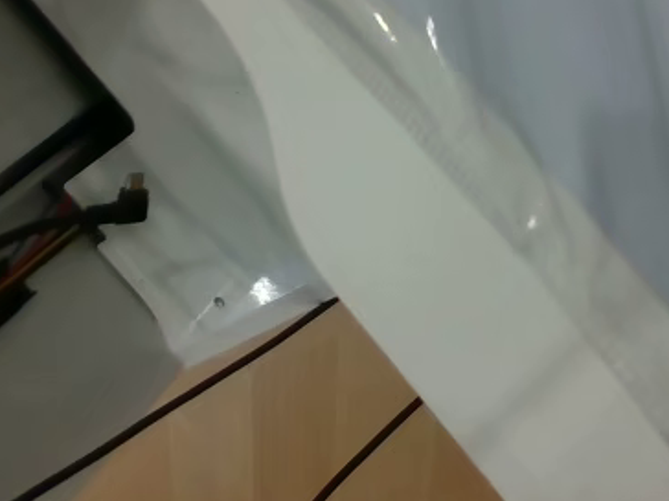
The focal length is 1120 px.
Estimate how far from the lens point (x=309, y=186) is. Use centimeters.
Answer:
26.1 centimeters
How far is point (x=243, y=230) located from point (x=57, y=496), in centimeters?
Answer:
14.5 centimeters
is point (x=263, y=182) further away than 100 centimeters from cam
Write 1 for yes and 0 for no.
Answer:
0
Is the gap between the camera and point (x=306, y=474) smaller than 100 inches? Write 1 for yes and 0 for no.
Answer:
1
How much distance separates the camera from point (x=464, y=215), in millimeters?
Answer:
248 millimeters
